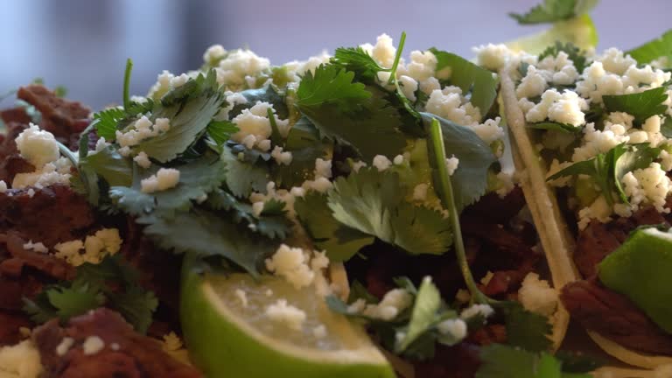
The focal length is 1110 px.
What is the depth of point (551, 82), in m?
0.30
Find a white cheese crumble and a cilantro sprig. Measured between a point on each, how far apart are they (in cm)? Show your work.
White cheese crumble: pixel (90, 248), depth ≈ 25.6 cm
Cilantro sprig: pixel (97, 295), depth ≈ 24.3 cm
Offset across the image ≈ 1.1 cm
Depth offset = 25.6 − 24.3 = 1.3 cm
Straight-line distance = √(offset across the image² + depth offset²) = √(1.1² + 1.3²) = 1.7 cm
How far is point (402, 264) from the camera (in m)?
0.26
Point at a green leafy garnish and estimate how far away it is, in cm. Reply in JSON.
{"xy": [209, 237], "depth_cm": 23.8}
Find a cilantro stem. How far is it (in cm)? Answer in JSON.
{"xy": [452, 211], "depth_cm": 25.1}
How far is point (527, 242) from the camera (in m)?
0.27
